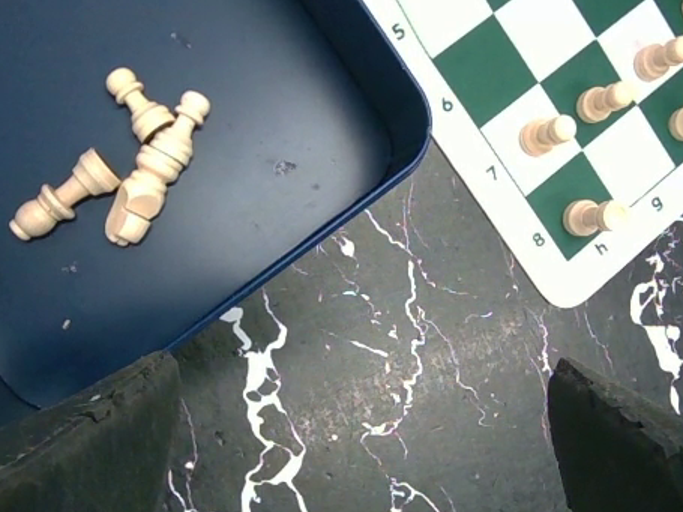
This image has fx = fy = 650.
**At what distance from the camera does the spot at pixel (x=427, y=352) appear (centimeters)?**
about 28.6 cm

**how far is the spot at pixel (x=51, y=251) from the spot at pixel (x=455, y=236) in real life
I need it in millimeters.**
about 166 mm

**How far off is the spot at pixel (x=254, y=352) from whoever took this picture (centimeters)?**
about 27.2 cm

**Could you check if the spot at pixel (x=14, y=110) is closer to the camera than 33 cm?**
yep

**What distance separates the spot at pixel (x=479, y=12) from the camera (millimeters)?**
about 290 mm

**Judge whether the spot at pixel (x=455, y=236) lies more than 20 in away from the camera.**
nope

